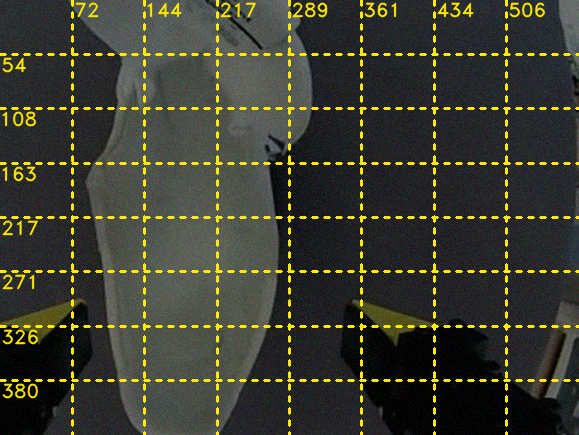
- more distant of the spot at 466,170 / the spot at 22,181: the spot at 466,170
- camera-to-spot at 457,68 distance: 268 mm
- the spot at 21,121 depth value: 198 mm
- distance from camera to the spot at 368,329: 97 mm
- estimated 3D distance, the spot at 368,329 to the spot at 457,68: 263 mm
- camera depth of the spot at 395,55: 254 mm
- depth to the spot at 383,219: 259 mm
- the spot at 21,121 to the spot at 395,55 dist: 291 mm
